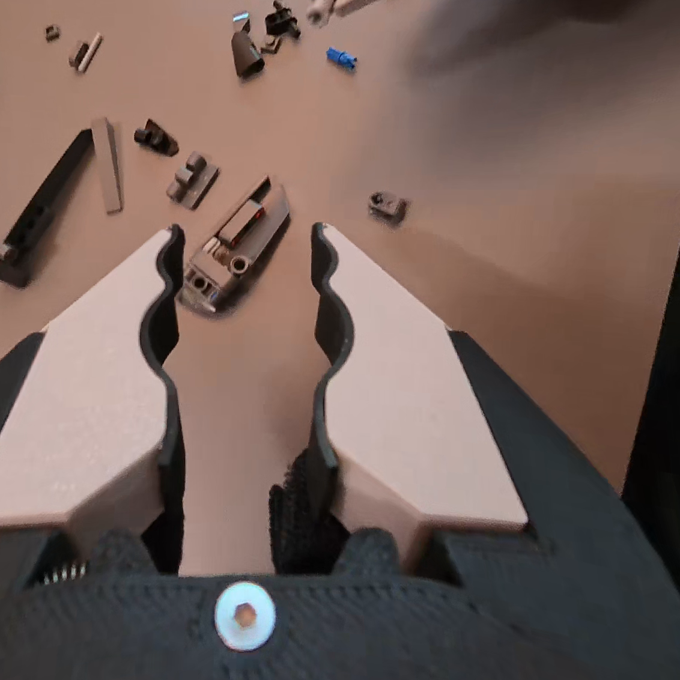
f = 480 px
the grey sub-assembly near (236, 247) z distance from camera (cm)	20
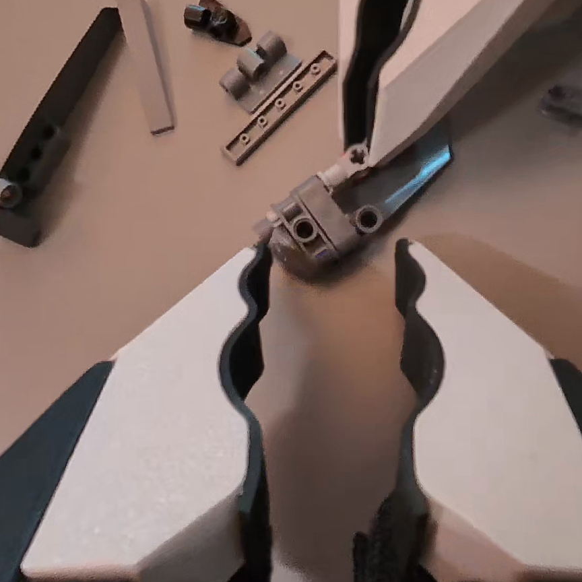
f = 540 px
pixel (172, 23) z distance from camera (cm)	19
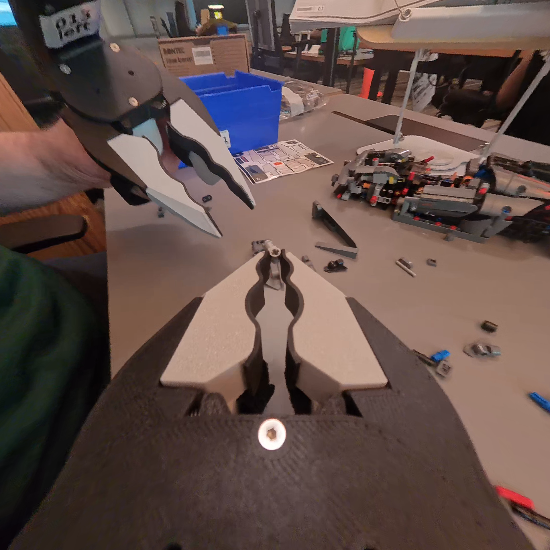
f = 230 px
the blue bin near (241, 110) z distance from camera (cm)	42
